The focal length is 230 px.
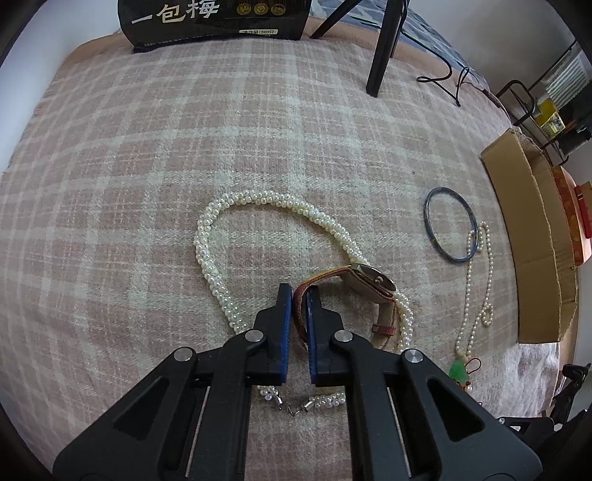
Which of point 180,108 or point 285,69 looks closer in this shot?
point 180,108

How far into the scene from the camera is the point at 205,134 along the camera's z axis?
147 millimetres

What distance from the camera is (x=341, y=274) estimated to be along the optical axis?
124mm

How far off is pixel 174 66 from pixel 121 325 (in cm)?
24.0

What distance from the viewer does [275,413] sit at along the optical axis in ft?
0.339

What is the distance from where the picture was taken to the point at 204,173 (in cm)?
13.8

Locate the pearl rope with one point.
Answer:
[204, 236]

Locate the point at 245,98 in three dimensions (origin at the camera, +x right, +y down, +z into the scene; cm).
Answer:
(-4.3, -11.2, 16.3)

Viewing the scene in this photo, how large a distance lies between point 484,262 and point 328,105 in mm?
209

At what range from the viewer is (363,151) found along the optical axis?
0.167m

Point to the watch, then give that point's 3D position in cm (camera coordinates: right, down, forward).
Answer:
(370, 283), at (3.9, 2.7, 11.5)

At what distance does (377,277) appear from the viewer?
11.6 centimetres

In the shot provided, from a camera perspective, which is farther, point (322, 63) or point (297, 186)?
point (322, 63)

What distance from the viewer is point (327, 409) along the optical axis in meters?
0.109

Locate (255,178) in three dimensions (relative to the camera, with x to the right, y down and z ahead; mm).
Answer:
(-26, -35, 143)

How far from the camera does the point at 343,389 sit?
0.114 m

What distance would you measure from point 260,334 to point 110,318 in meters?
0.105

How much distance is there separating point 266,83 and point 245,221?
5.26 inches

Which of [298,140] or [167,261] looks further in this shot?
[298,140]
